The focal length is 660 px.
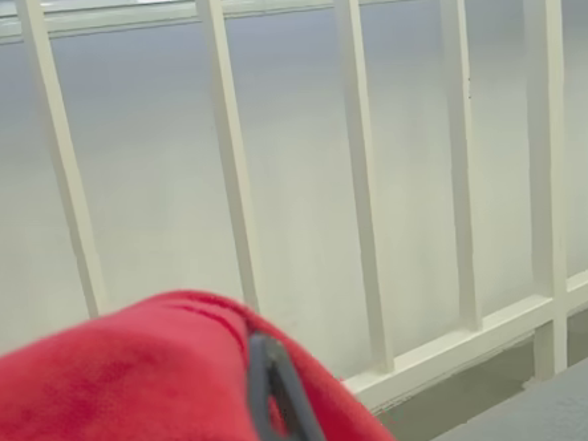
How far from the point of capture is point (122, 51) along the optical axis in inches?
32.48

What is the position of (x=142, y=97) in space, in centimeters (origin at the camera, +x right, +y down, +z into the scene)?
(-19.5, -15.7, 84.9)

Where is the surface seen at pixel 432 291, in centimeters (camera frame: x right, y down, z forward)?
(22.0, 11.7, 107.3)

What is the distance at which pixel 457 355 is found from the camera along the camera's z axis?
0.963m

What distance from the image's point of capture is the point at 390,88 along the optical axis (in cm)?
98.6

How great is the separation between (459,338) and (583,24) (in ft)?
1.928

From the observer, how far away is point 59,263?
0.813m

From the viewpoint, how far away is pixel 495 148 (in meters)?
1.114

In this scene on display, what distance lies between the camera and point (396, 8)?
97.8cm

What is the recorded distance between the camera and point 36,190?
0.789 m

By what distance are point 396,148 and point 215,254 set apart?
308 millimetres

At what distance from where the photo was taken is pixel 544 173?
3.565 feet

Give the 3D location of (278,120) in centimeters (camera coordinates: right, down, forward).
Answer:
(-2.2, -13.0, 88.6)

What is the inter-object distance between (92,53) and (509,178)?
2.308ft

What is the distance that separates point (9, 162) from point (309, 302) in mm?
453

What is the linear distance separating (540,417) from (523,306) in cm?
66.7

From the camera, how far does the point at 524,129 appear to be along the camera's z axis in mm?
1156

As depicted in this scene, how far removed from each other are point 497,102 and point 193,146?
505 millimetres
